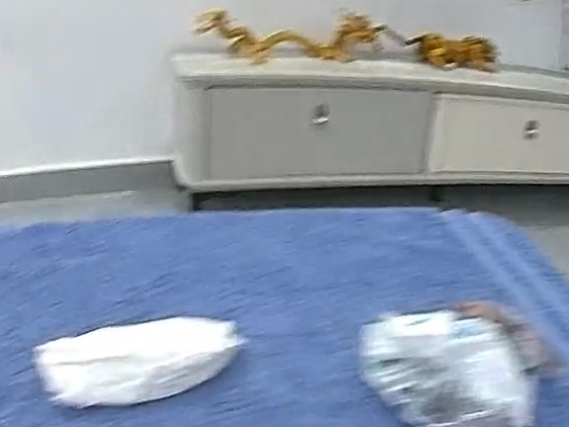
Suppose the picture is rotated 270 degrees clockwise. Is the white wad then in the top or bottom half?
Bottom

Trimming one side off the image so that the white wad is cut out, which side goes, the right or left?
Left

